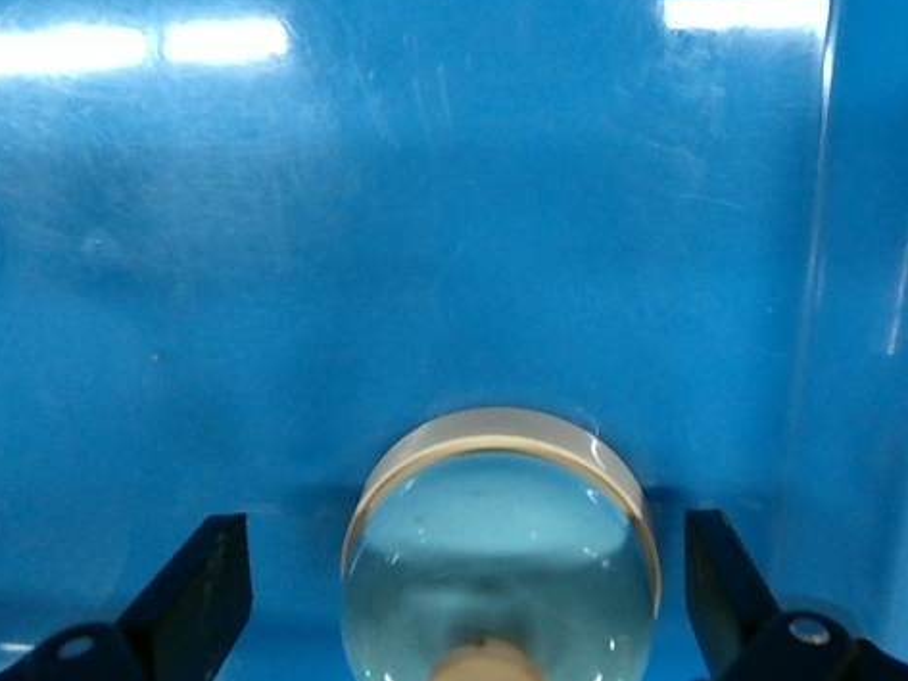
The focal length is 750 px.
<question>How far away from the viewer does the bell near (500, 561) sit?
A. 4.6 centimetres
B. 12.4 centimetres
C. 7.5 centimetres</question>
<answer>B</answer>
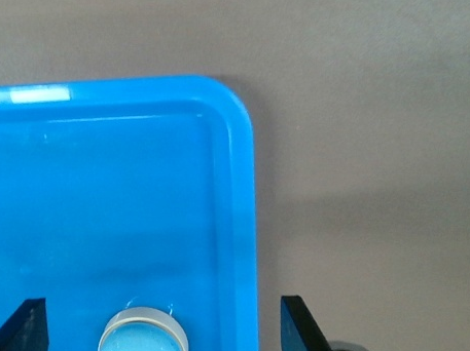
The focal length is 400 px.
<question>How far away from the viewer does the bell sit?
A. 9.1 centimetres
B. 43.0 centimetres
C. 25.7 centimetres
D. 15.3 centimetres</question>
<answer>C</answer>
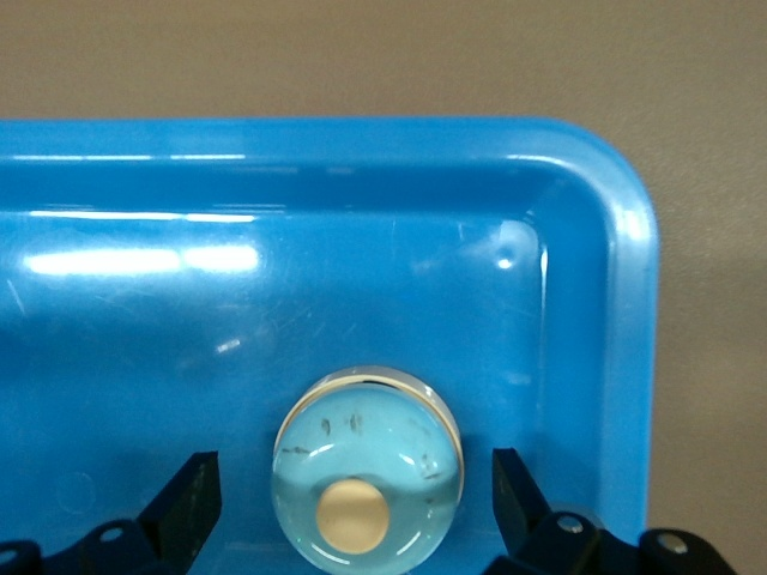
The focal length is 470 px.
<question>How far away from the viewer does the blue bell sit?
A. 26.8 centimetres
B. 12.6 centimetres</question>
<answer>B</answer>
